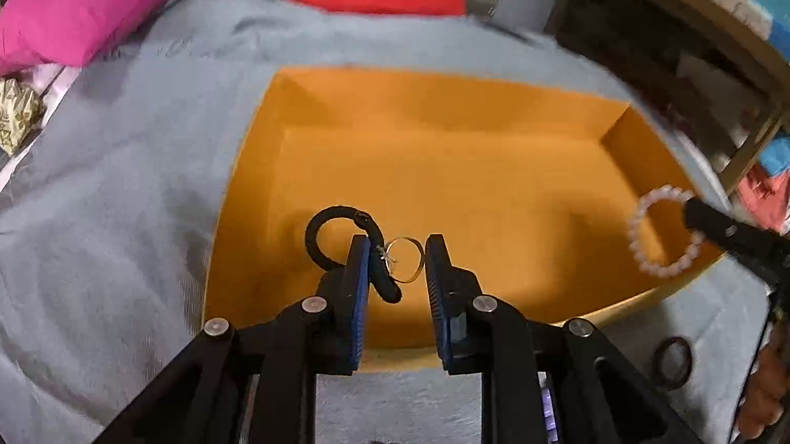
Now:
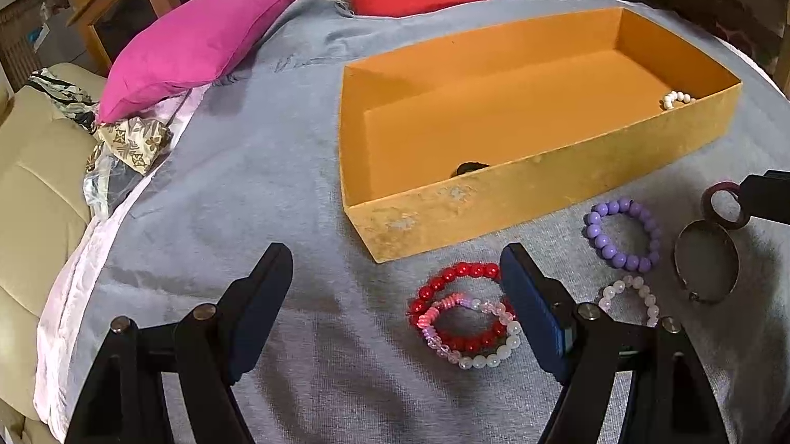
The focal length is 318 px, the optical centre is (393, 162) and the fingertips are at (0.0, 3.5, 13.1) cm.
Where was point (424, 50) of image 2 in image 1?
[370, 79]
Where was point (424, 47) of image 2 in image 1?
[371, 76]
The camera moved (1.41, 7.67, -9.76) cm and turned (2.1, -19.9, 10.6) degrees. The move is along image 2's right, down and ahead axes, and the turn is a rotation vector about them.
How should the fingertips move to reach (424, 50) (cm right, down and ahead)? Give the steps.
Same point in image 1: (370, 79)
Lens distortion: too large to triangulate
Estimated depth: about 31.9 cm
Right of the camera: about 3.2 cm
Down from the camera: about -11.8 cm
From the fingertips = (right, down, depth) - fingertips = (3.2, -11.8, 31.9) - (0.0, 3.5, 13.1) = (3.2, -15.3, 18.8) cm
Is that point where the fingertips would close? no
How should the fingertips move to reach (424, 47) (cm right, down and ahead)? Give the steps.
Same point in image 1: (371, 76)
Lens distortion: too large to triangulate
Estimated depth: about 31.6 cm
Right of the camera: about 3.2 cm
Down from the camera: about -12.1 cm
From the fingertips = (right, down, depth) - fingertips = (3.2, -12.1, 31.6) - (0.0, 3.5, 13.1) = (3.2, -15.6, 18.5) cm
Is that point where the fingertips would close? no
